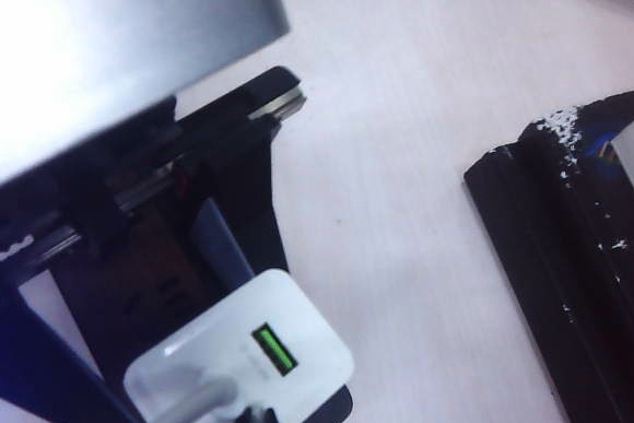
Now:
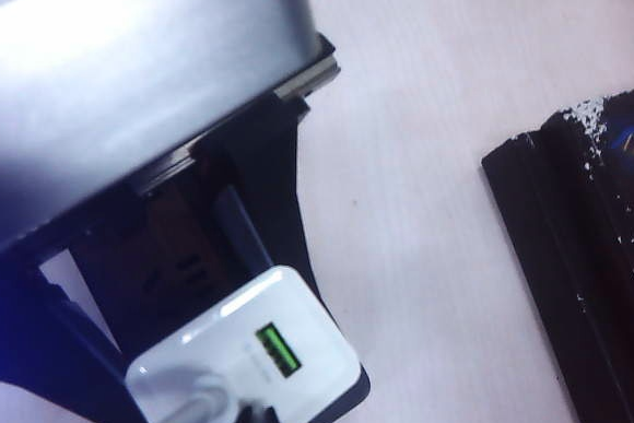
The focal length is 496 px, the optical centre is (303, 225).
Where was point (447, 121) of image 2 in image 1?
[428, 139]
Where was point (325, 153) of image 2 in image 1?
[308, 174]
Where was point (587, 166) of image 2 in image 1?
[564, 175]
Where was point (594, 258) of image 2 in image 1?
[577, 267]
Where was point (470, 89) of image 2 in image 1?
[450, 106]
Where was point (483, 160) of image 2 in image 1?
[465, 174]
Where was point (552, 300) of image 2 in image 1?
[541, 312]
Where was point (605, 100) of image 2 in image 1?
[578, 108]
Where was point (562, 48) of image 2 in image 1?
[540, 63]
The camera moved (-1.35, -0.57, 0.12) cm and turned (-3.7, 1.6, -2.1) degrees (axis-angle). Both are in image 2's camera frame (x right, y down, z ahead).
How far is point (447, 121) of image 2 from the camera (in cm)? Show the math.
Same point in image 1: (428, 139)
Lens distortion: small
Without the rotation = (428, 139) rotated by (3.7, -1.6, 2.1) degrees = (419, 111)
Disparity in x = 419 - 447 = -28 px
Pixels from centre = 419 - 303 = 116 px
Depth = (focal length * move right - pixels from centre * move ahead) / disparity = (496 * (-1.35) - 116 * 0.12) / (-28) = (-669.6 - 13.92) / (-28) = -683.52 / (-28) = 24.4 cm
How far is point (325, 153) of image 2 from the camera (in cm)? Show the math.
Same point in image 1: (308, 174)
Lens distortion: small
Without the rotation = (308, 174) rotated by (3.7, -1.6, 2.1) degrees = (297, 141)
Disparity in x = 297 - 325 = -28 px
Pixels from centre = 297 - 303 = -6 px
Depth = (focal length * move right - pixels from centre * move ahead) / disparity = (496 * (-1.35) - (-6) * 0.12) / (-28) = (-669.6 - (-0.72)) / (-28) = -668.88 / (-28) = 23.9 cm
